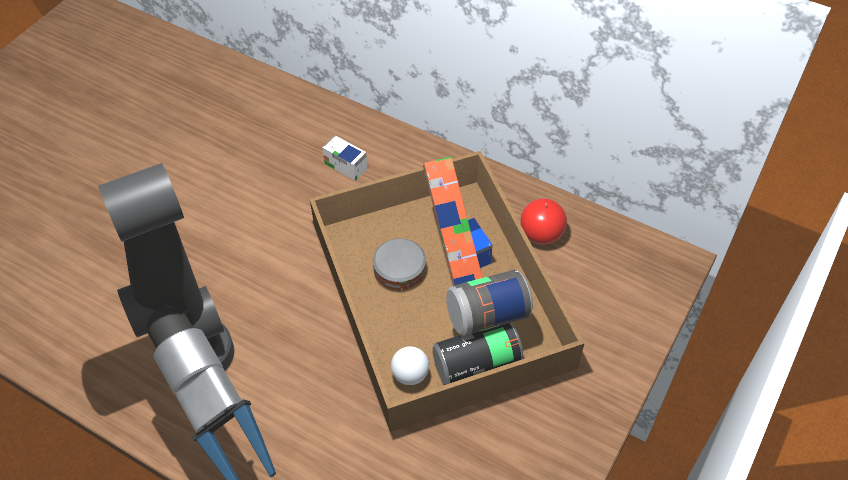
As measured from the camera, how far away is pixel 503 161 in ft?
5.570

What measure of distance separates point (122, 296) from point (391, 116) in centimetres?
70.5

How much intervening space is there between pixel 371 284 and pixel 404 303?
65 millimetres

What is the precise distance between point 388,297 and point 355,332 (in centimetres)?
9.6

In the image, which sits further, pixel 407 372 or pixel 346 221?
pixel 346 221

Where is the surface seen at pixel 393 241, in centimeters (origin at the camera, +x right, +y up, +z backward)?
(-4.9, -0.2, -149.8)

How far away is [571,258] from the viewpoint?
152.1 centimetres

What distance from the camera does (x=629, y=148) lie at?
1.504 m

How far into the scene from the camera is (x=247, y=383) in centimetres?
139.0

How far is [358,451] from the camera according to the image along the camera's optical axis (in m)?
1.322

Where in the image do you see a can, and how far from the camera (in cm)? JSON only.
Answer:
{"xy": [477, 352], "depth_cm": 134.2}

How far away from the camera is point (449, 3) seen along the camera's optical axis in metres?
1.483

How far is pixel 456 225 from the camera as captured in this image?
1.422 metres

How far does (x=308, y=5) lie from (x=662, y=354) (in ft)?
2.846

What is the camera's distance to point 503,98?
1.577 meters

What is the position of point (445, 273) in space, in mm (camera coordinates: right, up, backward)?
(35, -54, -1502)

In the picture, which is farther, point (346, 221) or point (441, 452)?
point (346, 221)
